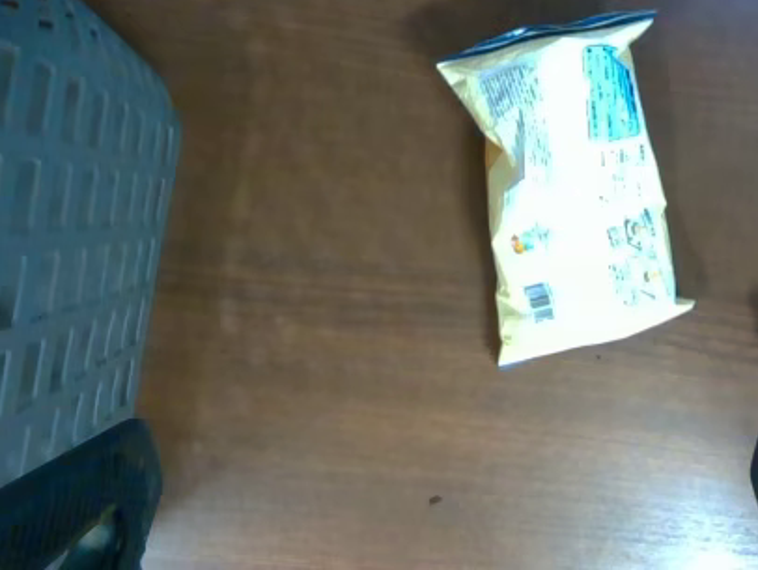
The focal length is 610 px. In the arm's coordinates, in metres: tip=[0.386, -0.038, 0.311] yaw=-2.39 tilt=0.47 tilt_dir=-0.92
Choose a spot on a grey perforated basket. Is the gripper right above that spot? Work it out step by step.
Grey perforated basket: at (21, 133)
Spot straight below the gripper: (437, 290)
Offset right in the image: about -0.151 m
Offset up in the image: about 0.070 m
Image right, in the arm's axes = (cos(yaw), sin(yaw)) = (cos(-2.39), sin(-2.39)) = (-0.731, -0.683)
Image up, in the arm's axes = (-sin(yaw), cos(yaw)) = (0.683, -0.731)
Move = offset right * image right + offset up * image up = -0.151 * (-0.731, -0.683) + 0.070 * (0.683, -0.731) = (0.158, 0.052) m
Goal = tip + move = (0.386, -0.038) + (0.158, 0.052) = (0.544, 0.014) m
Length of the move = sqrt(0.158^2 + 0.052^2) = 0.166 m
Lined up (within 0.02 m)? 0.166 >= 0.02, so no
